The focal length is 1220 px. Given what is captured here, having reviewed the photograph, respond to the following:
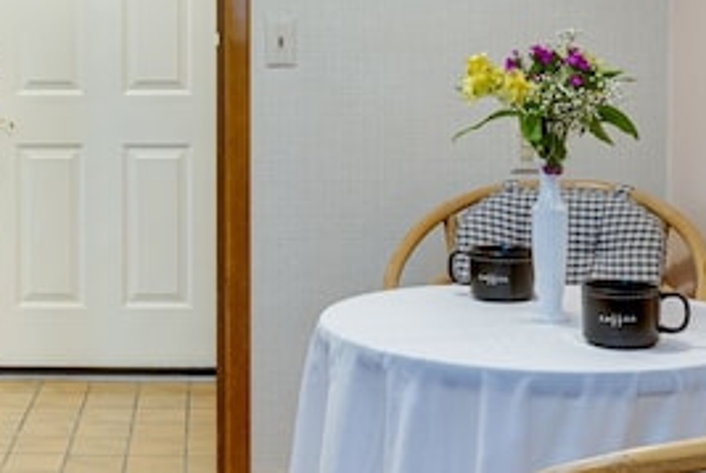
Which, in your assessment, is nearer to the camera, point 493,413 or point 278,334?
point 493,413

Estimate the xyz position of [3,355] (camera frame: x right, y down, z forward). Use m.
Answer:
(-1.19, 0.40, 4.16)

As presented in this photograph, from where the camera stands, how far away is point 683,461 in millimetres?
1252

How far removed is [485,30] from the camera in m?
2.89

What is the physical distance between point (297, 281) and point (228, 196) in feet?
0.85

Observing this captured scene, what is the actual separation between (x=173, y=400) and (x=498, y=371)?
7.98ft

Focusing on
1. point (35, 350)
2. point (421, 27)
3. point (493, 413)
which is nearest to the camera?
point (493, 413)

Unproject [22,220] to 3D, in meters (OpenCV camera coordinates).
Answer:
(-1.12, -0.05, 4.10)

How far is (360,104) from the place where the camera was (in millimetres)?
2883

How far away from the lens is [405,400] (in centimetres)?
172

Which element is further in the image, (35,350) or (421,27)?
(35,350)

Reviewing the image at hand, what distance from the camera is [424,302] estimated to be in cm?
210

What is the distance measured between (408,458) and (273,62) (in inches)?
53.7

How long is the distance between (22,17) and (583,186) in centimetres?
210

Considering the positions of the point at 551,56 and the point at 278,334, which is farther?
the point at 278,334

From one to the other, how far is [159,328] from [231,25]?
1.61 meters

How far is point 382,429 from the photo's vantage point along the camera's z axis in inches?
70.6

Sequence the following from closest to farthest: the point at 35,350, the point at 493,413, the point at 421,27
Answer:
the point at 493,413 < the point at 421,27 < the point at 35,350

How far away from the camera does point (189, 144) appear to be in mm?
4059

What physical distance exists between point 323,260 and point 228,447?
51 centimetres

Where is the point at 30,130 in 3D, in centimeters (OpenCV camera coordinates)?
(-108, -35, 403)

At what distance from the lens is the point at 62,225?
13.5 feet

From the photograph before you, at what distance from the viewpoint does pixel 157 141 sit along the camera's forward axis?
13.3 feet
